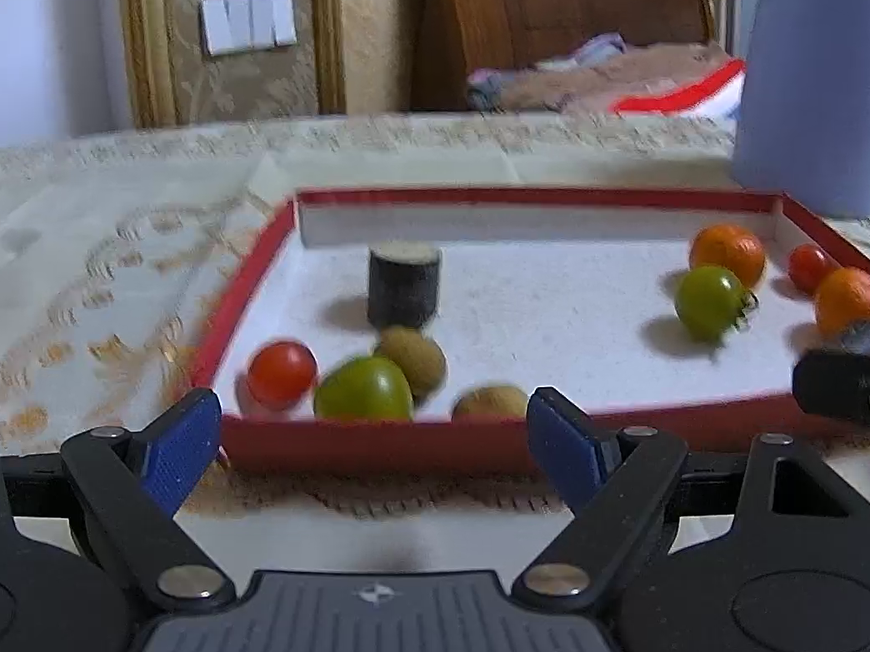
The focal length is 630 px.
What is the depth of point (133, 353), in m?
0.273
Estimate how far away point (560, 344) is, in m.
0.269
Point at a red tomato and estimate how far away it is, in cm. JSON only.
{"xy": [281, 372], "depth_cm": 22.6}
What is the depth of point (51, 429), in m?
0.223
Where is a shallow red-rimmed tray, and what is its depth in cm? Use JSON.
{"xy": [558, 282], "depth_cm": 31.7}
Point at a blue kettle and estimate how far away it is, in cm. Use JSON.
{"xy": [832, 87], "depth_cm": 36.9}
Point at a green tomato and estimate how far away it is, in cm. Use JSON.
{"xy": [712, 301], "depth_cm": 24.9}
